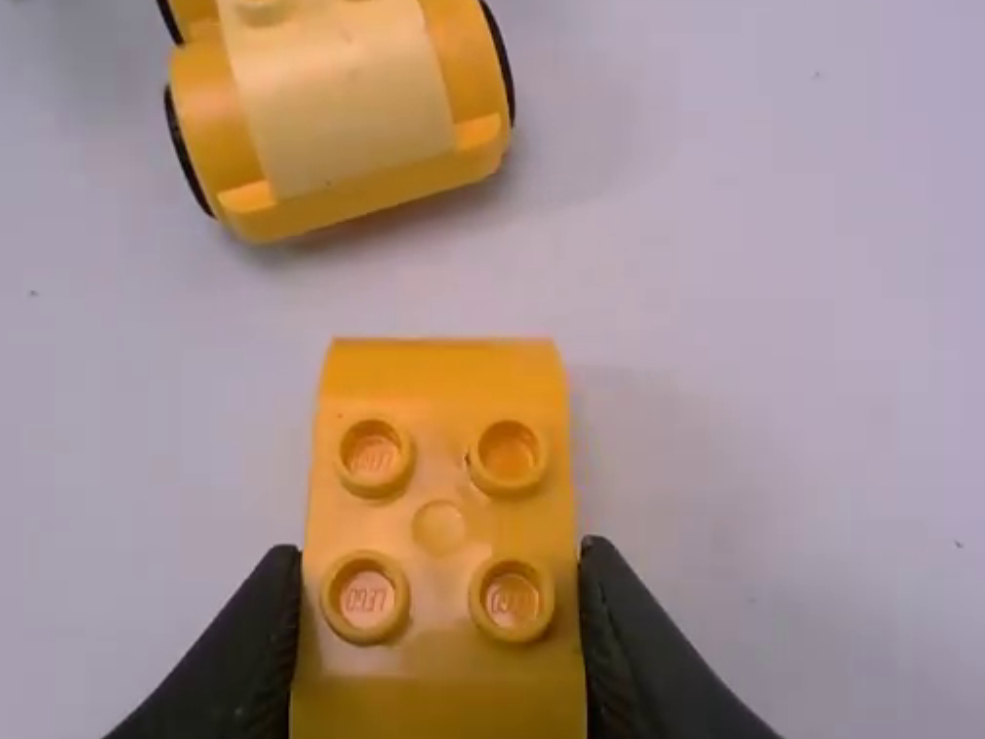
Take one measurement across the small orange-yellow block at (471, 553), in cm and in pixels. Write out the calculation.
Physical size ~ 3.1 cm
Opposite edges: (305, 553), (574, 553)
Size in pixels = 574 - 305 = 269 px
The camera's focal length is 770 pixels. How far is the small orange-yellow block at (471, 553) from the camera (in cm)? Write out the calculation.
Depth = focal length * physical size / size in pixels = 770 * 3.1 / 269 = 8.9 cm
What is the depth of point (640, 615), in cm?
7.2
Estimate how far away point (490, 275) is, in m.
0.144
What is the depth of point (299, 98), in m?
0.123
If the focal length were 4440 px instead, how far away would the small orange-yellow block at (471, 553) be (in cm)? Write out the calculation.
Depth = focal length * physical size / size in pixels = 4440 * 3.1 / 269 = 51.2 cm
